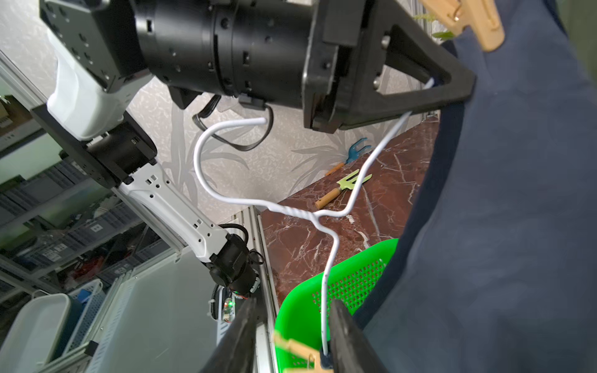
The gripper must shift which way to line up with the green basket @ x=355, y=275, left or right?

right

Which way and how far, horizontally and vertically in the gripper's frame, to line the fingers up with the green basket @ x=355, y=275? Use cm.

right: 10.2 cm; down: 18.5 cm

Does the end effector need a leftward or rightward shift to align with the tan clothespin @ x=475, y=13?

right

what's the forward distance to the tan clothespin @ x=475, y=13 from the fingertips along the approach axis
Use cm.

9.2 cm

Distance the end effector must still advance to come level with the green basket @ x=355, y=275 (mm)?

186 mm

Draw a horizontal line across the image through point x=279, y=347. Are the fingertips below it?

no

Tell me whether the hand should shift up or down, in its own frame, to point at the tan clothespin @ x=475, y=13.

up

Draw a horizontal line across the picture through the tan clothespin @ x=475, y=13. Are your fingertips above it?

no

